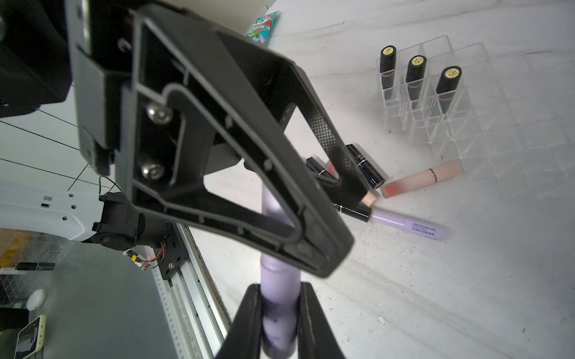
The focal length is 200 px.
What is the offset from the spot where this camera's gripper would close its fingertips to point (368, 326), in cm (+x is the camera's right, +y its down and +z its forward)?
(11.2, 12.4, 15.9)

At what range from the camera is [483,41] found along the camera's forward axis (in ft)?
1.007

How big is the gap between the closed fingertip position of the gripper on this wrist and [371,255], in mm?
227

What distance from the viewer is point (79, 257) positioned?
58.3 centimetres

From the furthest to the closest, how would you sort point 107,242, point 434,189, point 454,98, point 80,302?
point 80,302, point 107,242, point 454,98, point 434,189

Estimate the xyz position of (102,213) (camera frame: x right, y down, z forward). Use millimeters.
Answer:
(-292, 53, 332)

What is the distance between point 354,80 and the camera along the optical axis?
1.254 ft

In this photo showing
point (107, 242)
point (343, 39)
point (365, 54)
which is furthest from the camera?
point (343, 39)

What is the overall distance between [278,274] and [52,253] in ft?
3.070

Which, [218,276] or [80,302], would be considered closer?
[218,276]

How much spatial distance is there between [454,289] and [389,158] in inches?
6.68

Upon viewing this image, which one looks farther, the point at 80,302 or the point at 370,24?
the point at 80,302

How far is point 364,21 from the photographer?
16.50 inches

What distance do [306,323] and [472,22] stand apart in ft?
1.591

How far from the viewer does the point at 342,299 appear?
276 mm

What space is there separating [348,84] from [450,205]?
253mm

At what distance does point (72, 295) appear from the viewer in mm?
540

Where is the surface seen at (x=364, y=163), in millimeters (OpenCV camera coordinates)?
(129, -22, 305)

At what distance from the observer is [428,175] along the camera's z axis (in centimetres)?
26.4

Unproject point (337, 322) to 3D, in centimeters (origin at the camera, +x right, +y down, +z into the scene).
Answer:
(7.9, 17.9, 27.0)

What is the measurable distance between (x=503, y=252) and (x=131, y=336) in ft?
2.058

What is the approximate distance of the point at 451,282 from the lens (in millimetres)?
234

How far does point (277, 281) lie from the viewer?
0.079 meters

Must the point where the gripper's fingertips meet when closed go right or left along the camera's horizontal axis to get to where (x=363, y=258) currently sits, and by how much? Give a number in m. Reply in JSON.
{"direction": "right", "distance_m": 0.117}

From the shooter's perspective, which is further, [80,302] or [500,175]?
[80,302]

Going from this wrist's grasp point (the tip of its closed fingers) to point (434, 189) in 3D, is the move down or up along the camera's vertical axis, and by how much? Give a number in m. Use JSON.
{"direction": "up", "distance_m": 0.038}

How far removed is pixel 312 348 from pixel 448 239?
273 mm
